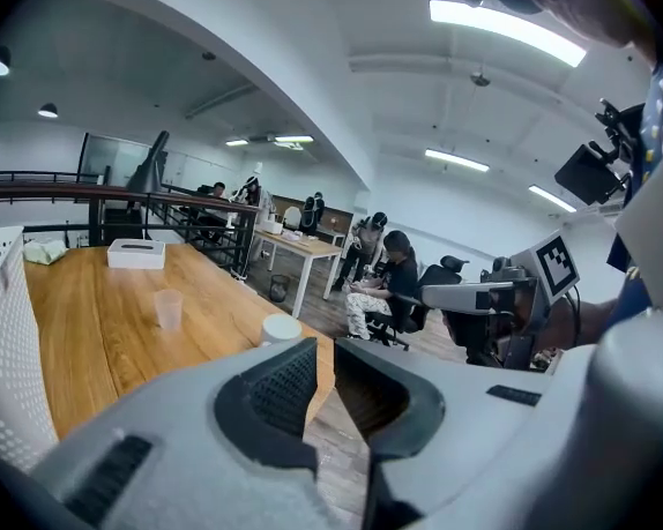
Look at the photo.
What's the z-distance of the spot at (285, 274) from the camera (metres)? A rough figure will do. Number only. 2.8
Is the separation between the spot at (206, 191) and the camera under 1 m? no
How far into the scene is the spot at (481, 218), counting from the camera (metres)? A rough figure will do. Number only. 3.4
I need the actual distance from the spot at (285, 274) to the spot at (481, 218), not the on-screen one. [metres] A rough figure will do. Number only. 4.6
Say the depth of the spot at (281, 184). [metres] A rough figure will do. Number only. 5.0
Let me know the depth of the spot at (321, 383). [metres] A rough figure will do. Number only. 0.3
